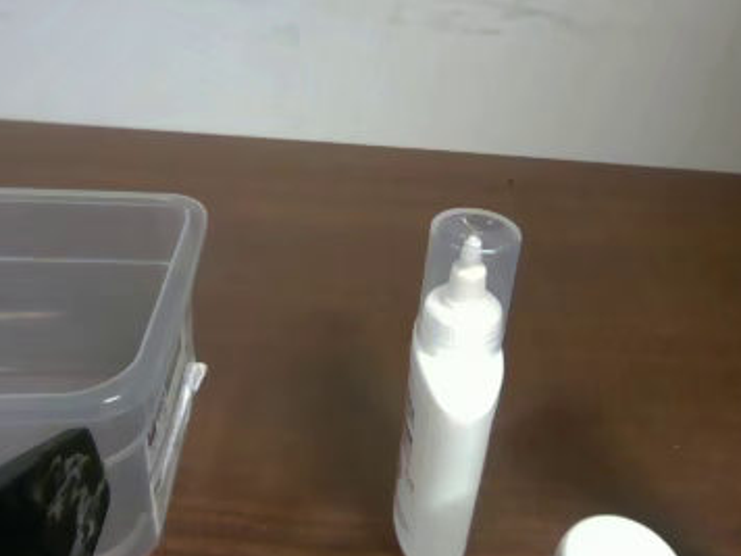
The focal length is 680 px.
Fingertips: closer than 240mm to the small white-capped bottle @ (477, 238)?
Yes
